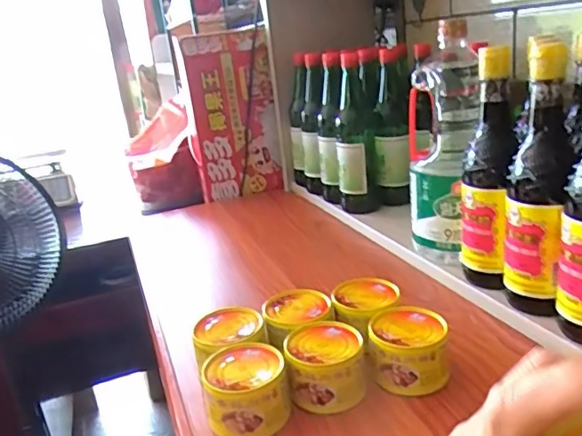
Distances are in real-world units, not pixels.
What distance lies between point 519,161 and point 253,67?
2.809 feet

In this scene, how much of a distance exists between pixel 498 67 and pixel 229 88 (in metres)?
0.818

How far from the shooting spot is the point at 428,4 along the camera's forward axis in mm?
1049

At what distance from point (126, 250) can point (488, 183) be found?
89.4 centimetres

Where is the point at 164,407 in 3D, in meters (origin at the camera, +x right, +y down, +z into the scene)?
(-0.474, 0.710, 1.941)

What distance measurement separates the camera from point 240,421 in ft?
1.378

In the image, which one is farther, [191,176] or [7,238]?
[191,176]

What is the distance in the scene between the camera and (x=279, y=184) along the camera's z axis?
126.7cm

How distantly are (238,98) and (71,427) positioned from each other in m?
1.364

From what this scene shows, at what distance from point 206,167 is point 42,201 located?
16.21 inches

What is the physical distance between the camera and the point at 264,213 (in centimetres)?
113.3

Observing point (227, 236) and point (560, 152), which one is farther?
point (227, 236)

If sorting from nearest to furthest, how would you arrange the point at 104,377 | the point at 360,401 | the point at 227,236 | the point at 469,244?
the point at 360,401 → the point at 469,244 → the point at 227,236 → the point at 104,377

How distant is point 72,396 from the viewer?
5.965ft

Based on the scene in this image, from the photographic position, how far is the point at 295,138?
1143 millimetres

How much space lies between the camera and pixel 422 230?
26.84 inches

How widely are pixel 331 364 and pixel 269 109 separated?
0.917 metres

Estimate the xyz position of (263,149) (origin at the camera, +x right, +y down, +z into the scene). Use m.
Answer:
(-0.066, -0.165, 1.258)

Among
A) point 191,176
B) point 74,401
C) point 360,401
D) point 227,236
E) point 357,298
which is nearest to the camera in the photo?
point 360,401

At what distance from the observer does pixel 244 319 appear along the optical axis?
52.7cm

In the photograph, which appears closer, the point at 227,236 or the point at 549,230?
the point at 549,230

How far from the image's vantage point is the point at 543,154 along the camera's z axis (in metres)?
0.497

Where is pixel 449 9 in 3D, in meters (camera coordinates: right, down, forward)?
(0.302, -0.397, 0.987)
